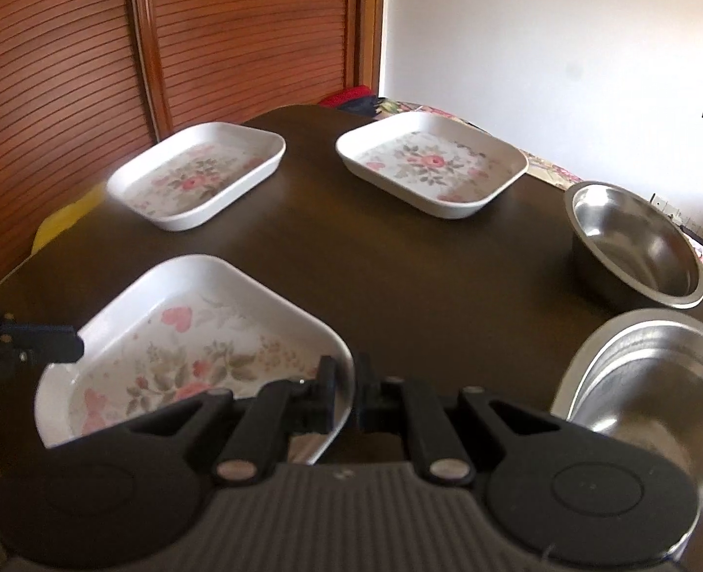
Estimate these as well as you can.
<question>Quick one: depth of pixel (581,197)? Give it in inches. Round it. Format: JSON</question>
<answer>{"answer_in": 9}</answer>
<question>whats closer to the camera pixel (172,372) or pixel (288,78)
Format: JSON</question>
<answer>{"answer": "pixel (172,372)"}</answer>
<question>I need to know which of pixel (559,81) and pixel (199,334) is farther from the camera. Format: JSON</question>
<answer>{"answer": "pixel (559,81)"}</answer>
<question>how far between pixel (581,197) and pixel (143,305)
Give it in inches. Round it. Format: JSON</question>
<answer>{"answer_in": 12}</answer>
<question>Is the distance from the camera to pixel (143,305) smaller than the distance from the camera to pixel (60,202)? Format: JSON</question>
<answer>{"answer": true}</answer>
